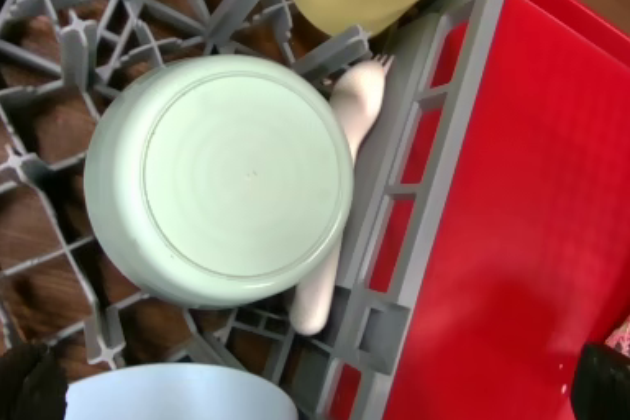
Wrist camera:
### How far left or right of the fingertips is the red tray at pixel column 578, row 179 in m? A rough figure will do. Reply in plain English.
It comes to 0.20 m to the right.

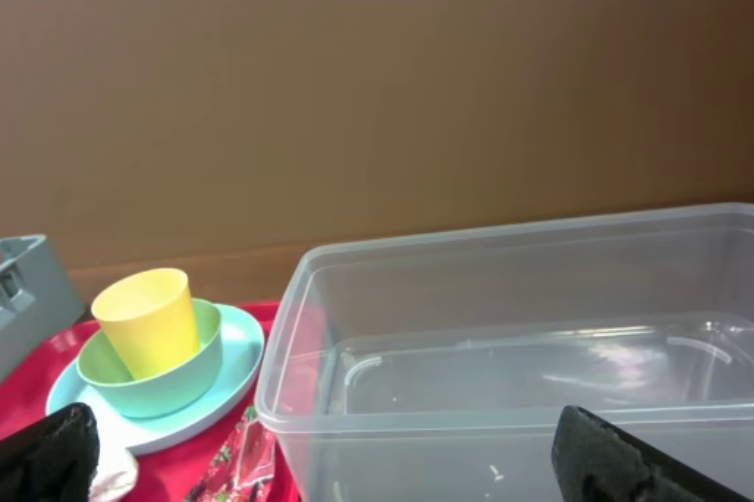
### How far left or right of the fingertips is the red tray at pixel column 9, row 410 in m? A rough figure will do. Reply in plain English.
It comes to 0.27 m to the left.

